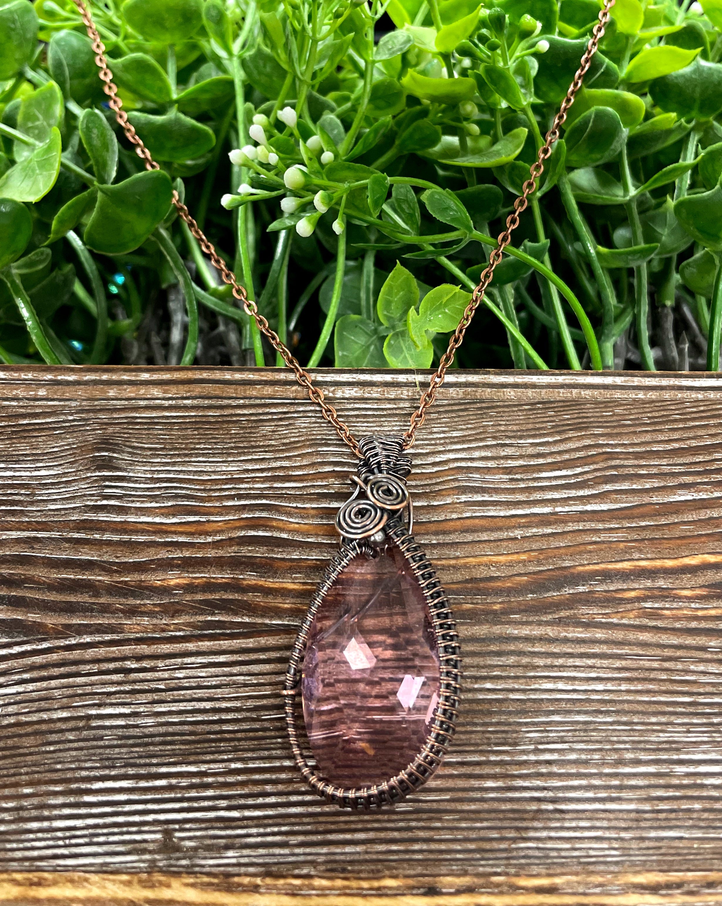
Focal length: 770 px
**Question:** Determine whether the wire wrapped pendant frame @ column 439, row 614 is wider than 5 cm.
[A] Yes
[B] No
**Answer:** B

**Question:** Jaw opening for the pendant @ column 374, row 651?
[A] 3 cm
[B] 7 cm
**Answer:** A

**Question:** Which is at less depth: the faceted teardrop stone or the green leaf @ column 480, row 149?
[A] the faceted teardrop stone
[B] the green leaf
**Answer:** A

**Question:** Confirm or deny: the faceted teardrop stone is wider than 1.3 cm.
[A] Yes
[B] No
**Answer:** A

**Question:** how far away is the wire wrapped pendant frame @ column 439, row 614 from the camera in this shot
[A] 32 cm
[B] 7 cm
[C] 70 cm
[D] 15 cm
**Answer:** D

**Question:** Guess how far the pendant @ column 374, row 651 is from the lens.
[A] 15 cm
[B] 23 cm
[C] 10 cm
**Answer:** A

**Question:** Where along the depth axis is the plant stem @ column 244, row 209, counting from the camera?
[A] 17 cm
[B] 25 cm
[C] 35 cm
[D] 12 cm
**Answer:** A

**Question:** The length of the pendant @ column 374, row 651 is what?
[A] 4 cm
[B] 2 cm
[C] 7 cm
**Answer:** C

